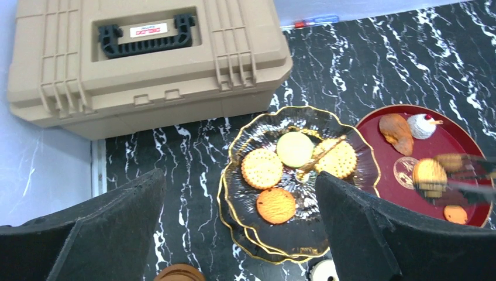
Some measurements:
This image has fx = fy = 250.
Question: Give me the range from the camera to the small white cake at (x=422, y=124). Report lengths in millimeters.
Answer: about 540 millimeters

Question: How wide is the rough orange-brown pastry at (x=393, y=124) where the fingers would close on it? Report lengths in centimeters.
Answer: about 5.4 centimeters

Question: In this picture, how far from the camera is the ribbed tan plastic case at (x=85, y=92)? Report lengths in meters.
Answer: about 0.370 meters

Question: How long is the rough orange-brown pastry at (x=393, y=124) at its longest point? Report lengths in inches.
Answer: about 3.9 inches

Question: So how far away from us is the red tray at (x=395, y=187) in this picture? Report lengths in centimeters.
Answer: about 52.9 centimeters

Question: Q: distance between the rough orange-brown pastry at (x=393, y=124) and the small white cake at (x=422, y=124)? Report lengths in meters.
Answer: about 0.058 meters

